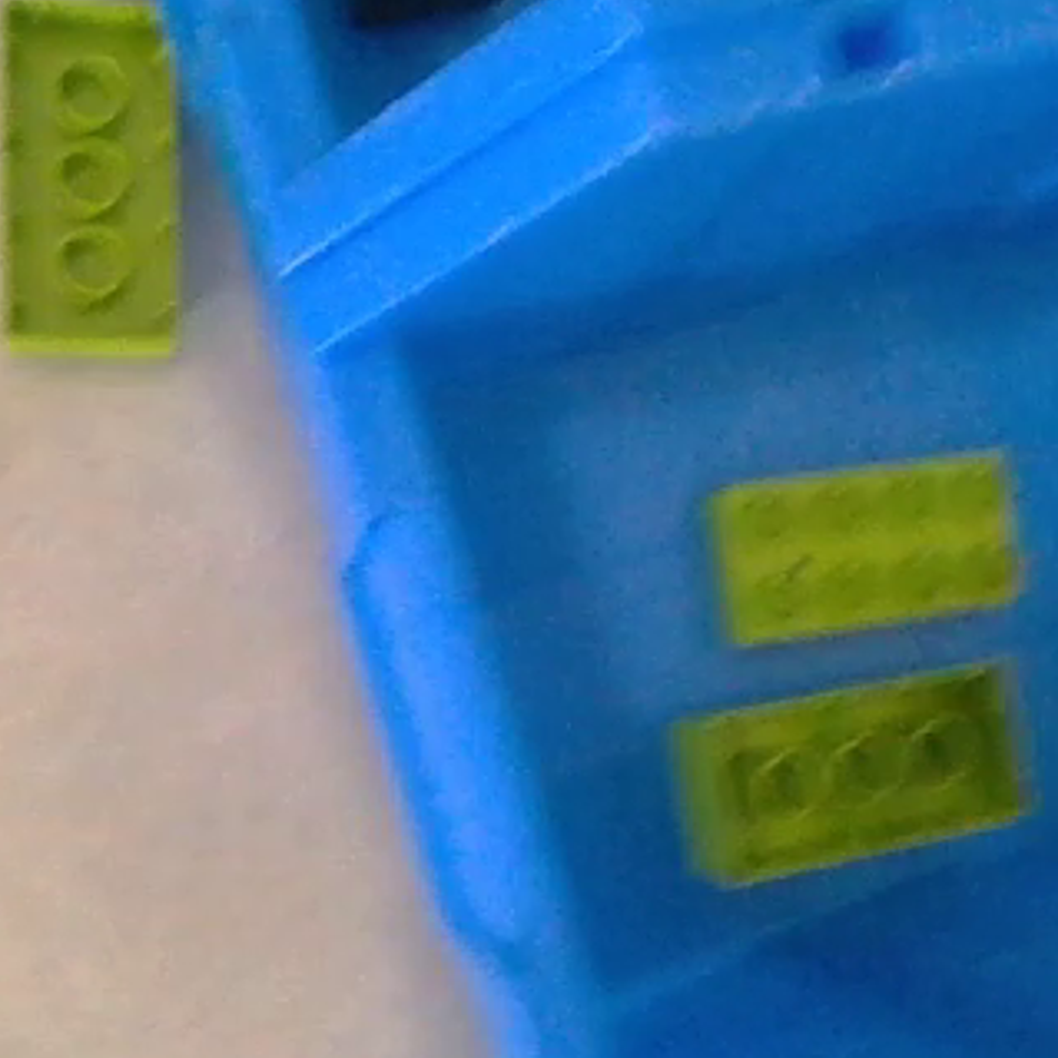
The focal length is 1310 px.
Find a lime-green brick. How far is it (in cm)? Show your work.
Position in the image: (907, 542)
Opposite edges: (856, 470), (878, 624)
Size in pixels = sqrt((878 - 856)^2 + (624 - 470)^2) = 156 px
Actual size ≈ 3.2 cm
Distance from the camera = focal length * actual size / size in pixels = 1310 * 3.2 / 156 = 26.9 cm
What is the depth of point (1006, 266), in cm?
28.1
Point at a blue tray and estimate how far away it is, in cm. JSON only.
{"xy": [797, 177], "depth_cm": 18.6}
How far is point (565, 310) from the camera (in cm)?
22.3
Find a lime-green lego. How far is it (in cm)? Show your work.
Position in the image: (91, 84)
Opposite edges: (86, 6), (94, 358)
Size in pixels = sqrt((94 - 86)^2 + (358 - 6)^2) = 352 px
Actual size ≈ 6.6 cm
Distance from the camera = focal length * actual size / size in pixels = 1310 * 6.6 / 352 = 24.6 cm
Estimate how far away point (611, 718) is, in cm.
26.2
